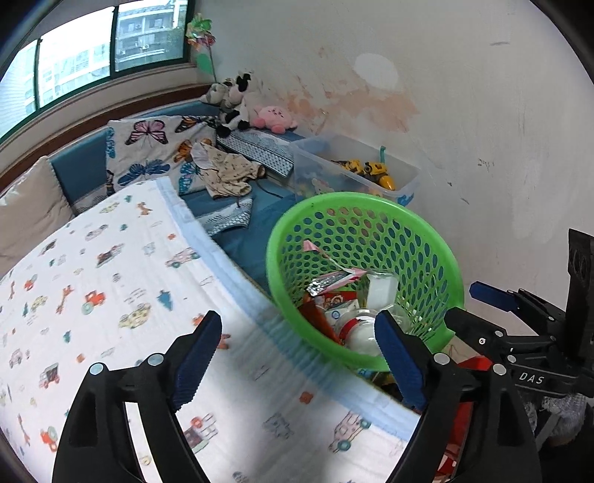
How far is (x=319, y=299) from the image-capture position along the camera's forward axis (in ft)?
1.41

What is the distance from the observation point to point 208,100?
1.01 metres

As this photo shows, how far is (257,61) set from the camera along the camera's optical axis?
93.4 cm

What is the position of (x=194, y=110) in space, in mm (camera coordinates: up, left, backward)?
(786, 559, -989)

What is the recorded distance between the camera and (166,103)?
103.2 centimetres

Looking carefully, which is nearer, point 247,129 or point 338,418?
point 338,418

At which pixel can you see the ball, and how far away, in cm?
[362,334], 30.8 cm

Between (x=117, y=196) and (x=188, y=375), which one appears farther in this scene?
(x=117, y=196)

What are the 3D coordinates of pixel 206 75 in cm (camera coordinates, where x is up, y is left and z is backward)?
(131.7, 66.5, -121.7)

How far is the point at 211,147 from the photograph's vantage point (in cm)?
97.4

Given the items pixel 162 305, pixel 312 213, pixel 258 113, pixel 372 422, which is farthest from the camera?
pixel 258 113

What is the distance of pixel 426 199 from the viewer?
78.8cm

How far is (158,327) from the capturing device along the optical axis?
21.3 centimetres

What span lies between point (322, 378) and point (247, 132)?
1141 mm

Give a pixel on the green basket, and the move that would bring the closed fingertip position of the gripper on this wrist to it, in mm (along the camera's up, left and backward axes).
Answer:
(357, 201), offset (118, -99, -226)

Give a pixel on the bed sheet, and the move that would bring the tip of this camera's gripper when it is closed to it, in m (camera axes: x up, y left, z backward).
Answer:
(110, 279), offset (-0.002, 0.260, -0.111)

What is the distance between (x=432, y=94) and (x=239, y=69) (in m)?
1.10

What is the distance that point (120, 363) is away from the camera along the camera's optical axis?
17.2 centimetres

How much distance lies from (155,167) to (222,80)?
33.89 inches

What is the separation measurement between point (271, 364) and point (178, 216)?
0.919ft
